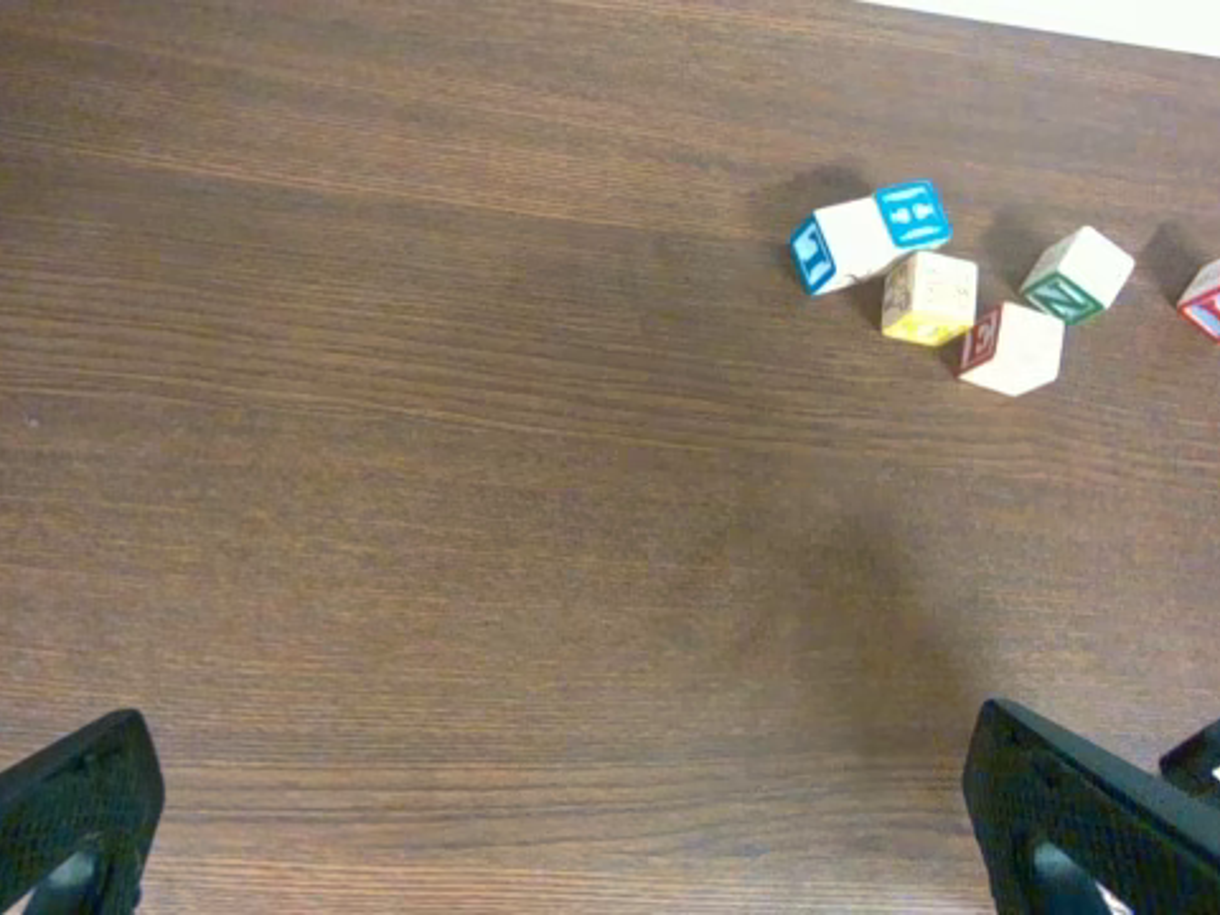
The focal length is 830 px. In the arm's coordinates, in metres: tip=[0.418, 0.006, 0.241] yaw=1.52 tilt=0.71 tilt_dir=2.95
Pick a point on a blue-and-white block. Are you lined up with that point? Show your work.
Blue-and-white block: at (862, 232)
Where the gripper would land if lowered straight down: (489, 688)
Error right in the picture ≈ 0.160 m
Error up in the picture ≈ 0.200 m
Picture right, in the arm's axes = (cos(yaw), sin(yaw)) = (cos(1.52), sin(1.52)) = (0.051, 0.999)
Picture up, in the arm's axes = (-sin(yaw), cos(yaw)) = (-0.999, 0.051)
Move = error right * picture right + error up * picture up = 0.160 * (0.051, 0.999) + 0.200 * (-0.999, 0.051) = (-0.192, 0.170) m
Target = tip + move = (0.418, 0.006) + (-0.192, 0.170) = (0.226, 0.176) m
Distance to move = sqrt((-0.192)^2 + 0.170^2) = 0.256 m
Lined up (within 0.02 m)? 0.256 >= 0.02, so no
